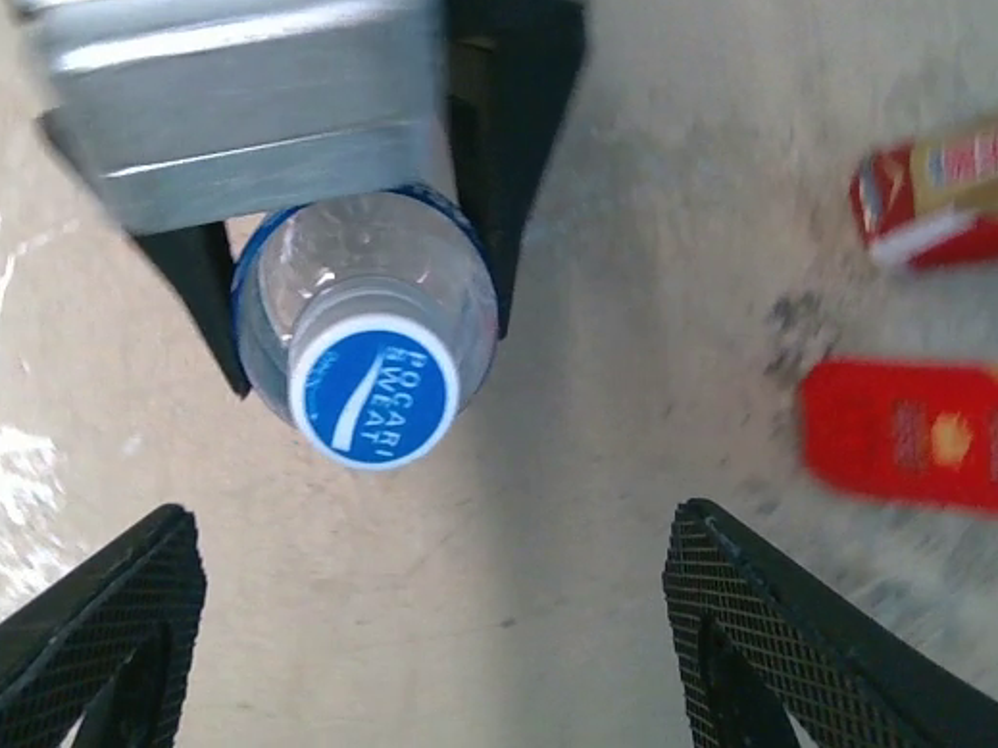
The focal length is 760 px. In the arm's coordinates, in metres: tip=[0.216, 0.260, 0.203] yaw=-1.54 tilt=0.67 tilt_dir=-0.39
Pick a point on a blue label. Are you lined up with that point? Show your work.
Blue label: at (375, 391)
Going straight down, the gripper lands at: (275, 429)
Offset right in the image ≈ 0.001 m
Offset up in the image ≈ 0.018 m
Image right, in the arm's axes = (cos(yaw), sin(yaw)) = (cos(-1.54), sin(-1.54)) = (0.031, -1.000)
Image up, in the arm's axes = (-sin(yaw), cos(yaw)) = (1.000, 0.031)
Move = offset right × image right + offset up × image up = 0.001 × (0.031, -1.000) + 0.018 × (1.000, 0.031) = (0.018, 0.000) m
Goal = tip + move = (0.216, 0.260) + (0.018, 0.000) = (0.234, 0.260) m
Length of the move = √(0.018² + 0.000²) = 0.018 m
Lined up (within 0.02 m)? 0.018 < 0.02, so yes
